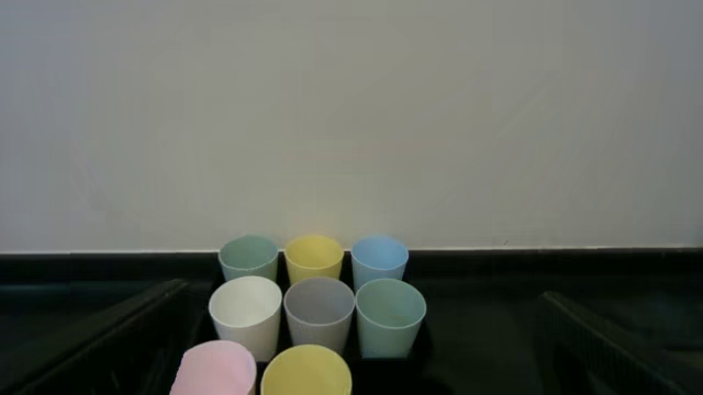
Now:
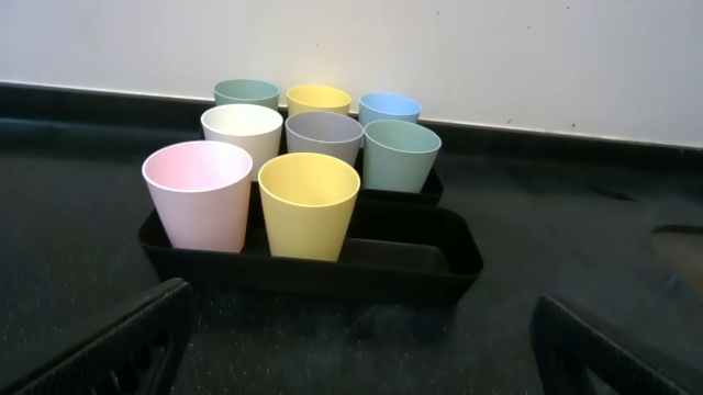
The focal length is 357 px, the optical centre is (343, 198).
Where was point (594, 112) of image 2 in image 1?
[573, 227]
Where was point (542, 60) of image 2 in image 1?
[516, 192]
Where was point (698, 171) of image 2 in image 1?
[683, 270]
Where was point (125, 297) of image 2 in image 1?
out of view
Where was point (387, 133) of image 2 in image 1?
[376, 301]
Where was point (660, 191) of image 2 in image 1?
[649, 297]
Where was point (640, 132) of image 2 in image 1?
[621, 239]
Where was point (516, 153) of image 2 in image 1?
[505, 271]
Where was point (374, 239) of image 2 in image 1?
out of view
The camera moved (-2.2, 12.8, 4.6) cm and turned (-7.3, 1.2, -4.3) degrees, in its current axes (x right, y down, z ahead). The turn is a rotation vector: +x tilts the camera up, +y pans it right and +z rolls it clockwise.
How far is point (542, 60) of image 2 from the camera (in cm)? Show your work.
Same point in image 1: (516, 192)
Lens distortion: small
Without the rotation = (516, 192) rotated by (7.3, -1.2, 4.3) degrees = (510, 159)
Parallax in y = 159 - 60 = 99 px
Pixels from centre = 159 - 198 = -39 px
Depth = (focal length * move down - pixels from centre * move ahead) / parallax = (357 * 12.8 - (-39) * 4.6) / 99 = (4569.6 - (-179.4)) / 99 = 4749 / 99 = 48.0 cm
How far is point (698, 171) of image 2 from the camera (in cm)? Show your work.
Same point in image 1: (683, 270)
Lens distortion: small
Without the rotation = (683, 270) rotated by (7.3, -1.2, 4.3) degrees = (658, 247)
Parallax in y = 247 - 171 = 76 px
Pixels from centre = 247 - 198 = 49 px
Depth = (focal length * move down - pixels from centre * move ahead) / parallax = (357 * 12.8 - 49 * 4.6) / 76 = (4569.6 - 225.4) / 76 = 4344.2 / 76 = 57.2 cm
